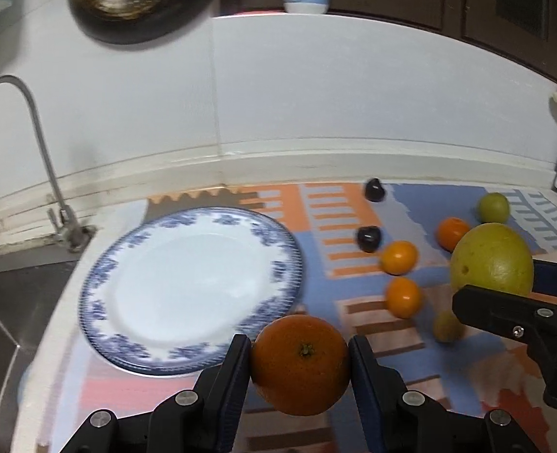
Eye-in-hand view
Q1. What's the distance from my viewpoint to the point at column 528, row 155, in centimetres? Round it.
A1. 44cm

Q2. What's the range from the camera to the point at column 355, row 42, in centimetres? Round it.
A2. 34cm

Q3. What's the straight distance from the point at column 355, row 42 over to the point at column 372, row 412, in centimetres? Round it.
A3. 41cm

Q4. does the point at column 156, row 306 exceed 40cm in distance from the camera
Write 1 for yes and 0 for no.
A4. 0

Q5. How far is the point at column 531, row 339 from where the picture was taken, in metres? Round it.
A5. 0.08m

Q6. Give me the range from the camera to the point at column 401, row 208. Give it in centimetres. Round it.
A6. 37cm

